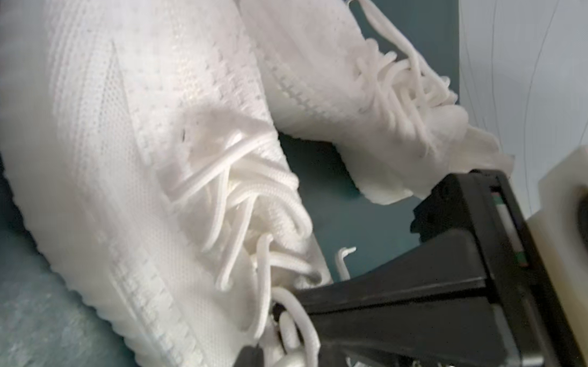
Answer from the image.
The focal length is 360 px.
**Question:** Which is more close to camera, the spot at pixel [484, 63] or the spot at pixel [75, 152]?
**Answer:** spot at pixel [75, 152]

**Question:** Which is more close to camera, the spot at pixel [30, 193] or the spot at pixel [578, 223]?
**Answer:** spot at pixel [578, 223]

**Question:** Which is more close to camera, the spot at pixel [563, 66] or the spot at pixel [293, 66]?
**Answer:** spot at pixel [293, 66]

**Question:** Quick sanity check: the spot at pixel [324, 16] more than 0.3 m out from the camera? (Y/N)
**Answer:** N

